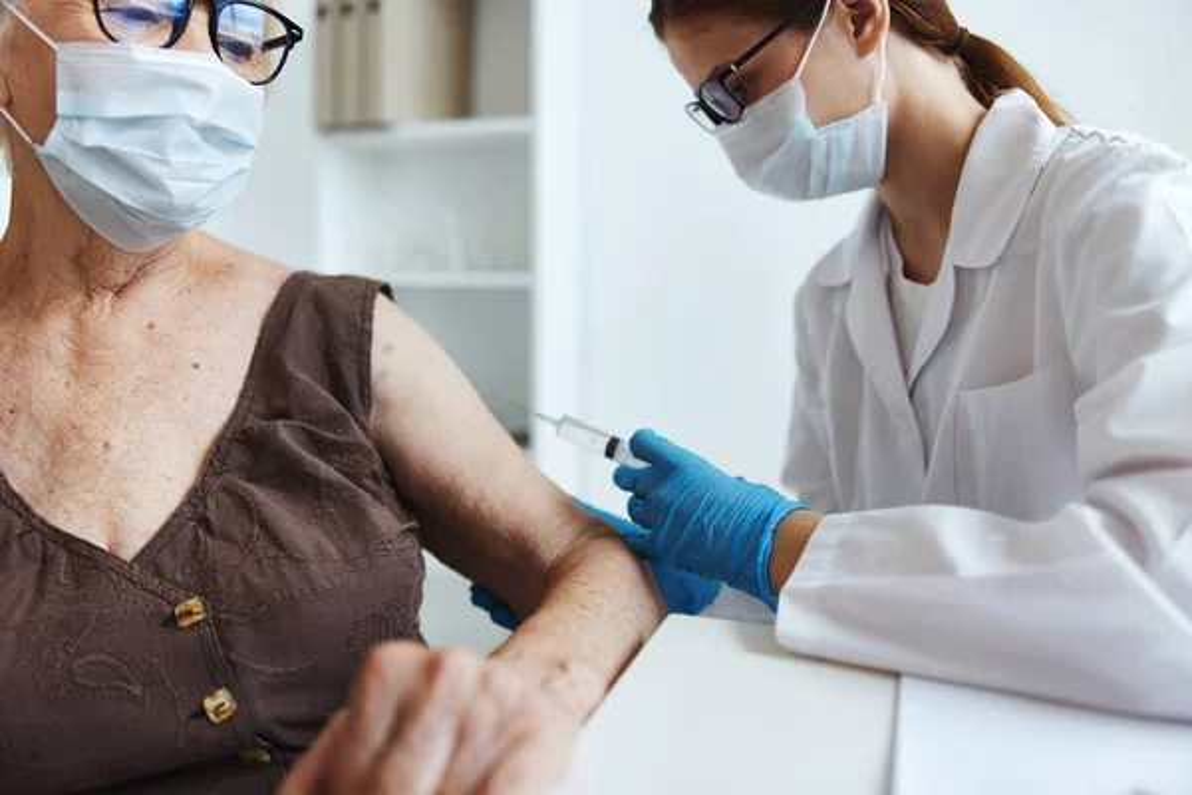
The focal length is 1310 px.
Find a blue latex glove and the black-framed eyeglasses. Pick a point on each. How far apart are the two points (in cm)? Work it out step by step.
Blue latex glove: pixel (666, 577), depth ~ 98.5 cm
Black-framed eyeglasses: pixel (724, 94), depth ~ 100.0 cm
Gap across the image ~ 36.9 cm
Depth gap = 100.0 - 98.5 = 1.5 cm
Distance = sqrt(gap across the image**2 + depth gap**2) = sqrt(36.9**2 + 1.5**2) = 36.9 cm
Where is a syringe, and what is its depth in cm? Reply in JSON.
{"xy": [581, 434], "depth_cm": 103.8}
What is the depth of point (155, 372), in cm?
87.5
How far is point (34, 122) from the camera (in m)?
0.850
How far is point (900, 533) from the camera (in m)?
0.776
